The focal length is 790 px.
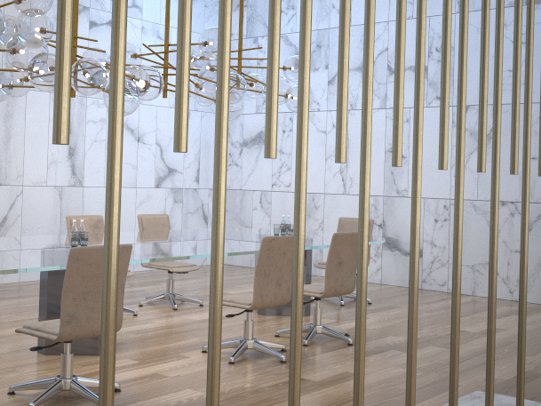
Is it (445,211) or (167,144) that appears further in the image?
(167,144)

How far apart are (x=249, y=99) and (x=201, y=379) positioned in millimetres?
7814

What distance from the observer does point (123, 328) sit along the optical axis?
734cm

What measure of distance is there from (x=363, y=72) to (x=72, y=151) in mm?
9372

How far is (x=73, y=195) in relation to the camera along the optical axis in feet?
35.0

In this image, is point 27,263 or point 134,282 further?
point 134,282

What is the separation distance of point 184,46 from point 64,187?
31.7 ft

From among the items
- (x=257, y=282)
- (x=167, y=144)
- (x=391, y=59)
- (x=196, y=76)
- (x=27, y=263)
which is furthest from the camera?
(x=167, y=144)

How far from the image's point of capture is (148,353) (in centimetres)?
637

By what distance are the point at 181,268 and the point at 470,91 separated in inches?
184

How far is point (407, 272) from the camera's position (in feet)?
36.6

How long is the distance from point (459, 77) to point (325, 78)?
9989 mm

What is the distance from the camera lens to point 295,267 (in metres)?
1.53

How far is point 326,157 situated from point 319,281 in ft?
6.17

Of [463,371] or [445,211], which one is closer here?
[463,371]

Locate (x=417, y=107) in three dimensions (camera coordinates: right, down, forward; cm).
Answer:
(35, -23, 190)

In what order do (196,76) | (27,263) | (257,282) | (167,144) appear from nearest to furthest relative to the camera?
(27,263) < (257,282) < (196,76) < (167,144)

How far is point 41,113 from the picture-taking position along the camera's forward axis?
33.4 ft

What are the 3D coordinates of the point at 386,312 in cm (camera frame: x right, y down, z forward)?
(129, 121, 894)

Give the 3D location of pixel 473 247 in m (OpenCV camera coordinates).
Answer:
(2.66, 0.58, 10.58)

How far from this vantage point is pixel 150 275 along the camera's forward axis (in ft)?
36.9

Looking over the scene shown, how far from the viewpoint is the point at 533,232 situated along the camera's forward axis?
10.1m

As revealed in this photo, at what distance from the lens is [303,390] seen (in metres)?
5.47
